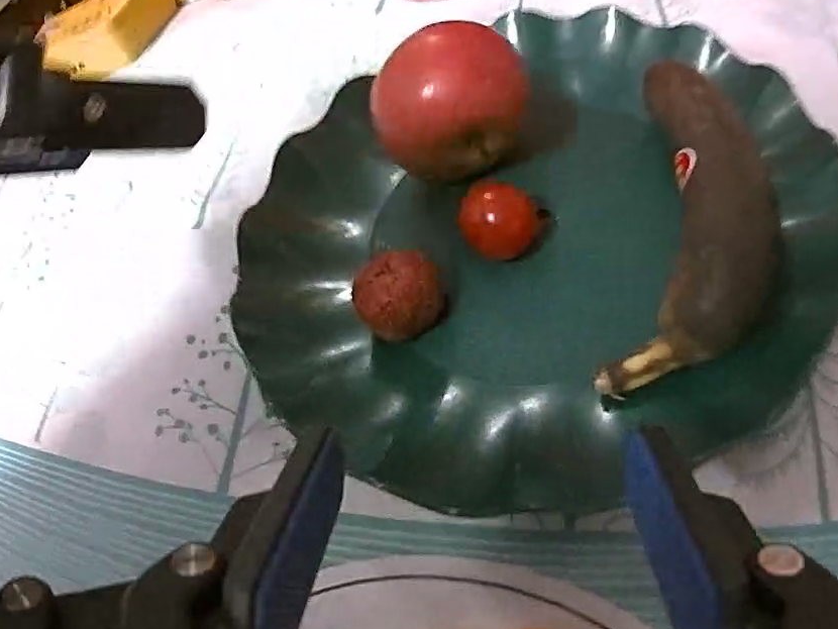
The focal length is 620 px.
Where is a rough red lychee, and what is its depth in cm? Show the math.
Location: (397, 296)
Opposite edges: (376, 253), (423, 334)
Size in pixels = sqrt((423 - 376)**2 + (334 - 253)**2) = 94 px
True size ~ 3.3 cm
Depth = focal length * true size / size in pixels = 620 * 3.3 / 94 = 21.8 cm
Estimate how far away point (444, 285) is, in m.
0.236
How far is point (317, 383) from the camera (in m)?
0.209
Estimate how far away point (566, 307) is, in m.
0.218
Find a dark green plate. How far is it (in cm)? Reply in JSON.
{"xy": [301, 311], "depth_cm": 23.4}
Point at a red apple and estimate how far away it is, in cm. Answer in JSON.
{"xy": [449, 99], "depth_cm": 22.9}
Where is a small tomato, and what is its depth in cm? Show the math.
Location: (498, 220)
Opposite edges: (462, 197), (537, 247)
Size in pixels = sqrt((537 - 462)**2 + (247 - 197)**2) = 90 px
True size ~ 3.3 cm
Depth = focal length * true size / size in pixels = 620 * 3.3 / 90 = 22.7 cm
